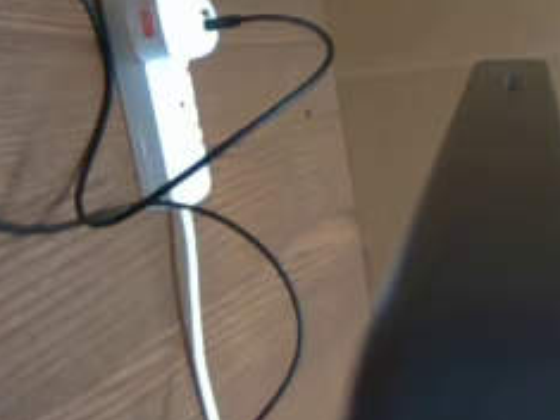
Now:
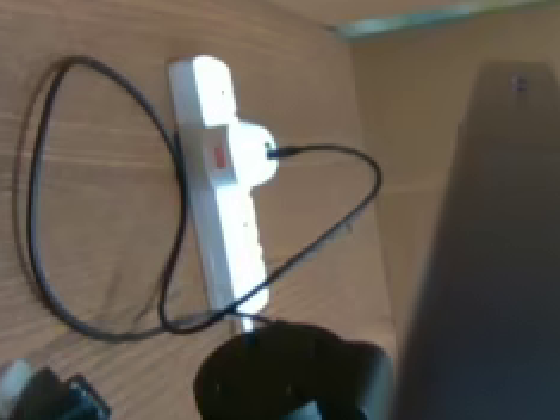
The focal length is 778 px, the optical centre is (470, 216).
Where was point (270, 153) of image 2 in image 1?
[208, 22]
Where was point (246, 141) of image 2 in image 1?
[178, 6]
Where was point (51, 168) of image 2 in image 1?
out of view
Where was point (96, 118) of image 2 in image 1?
out of view
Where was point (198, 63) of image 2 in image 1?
out of view
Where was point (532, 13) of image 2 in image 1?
out of view
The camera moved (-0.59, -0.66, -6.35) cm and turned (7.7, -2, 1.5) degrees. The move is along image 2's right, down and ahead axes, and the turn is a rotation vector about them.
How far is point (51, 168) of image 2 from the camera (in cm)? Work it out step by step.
Match in image 1: out of view, so can't triangulate
Depth ~ 45.9 cm
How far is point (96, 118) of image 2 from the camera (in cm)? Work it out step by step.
Match in image 1: out of view, so can't triangulate
Depth ~ 50.8 cm
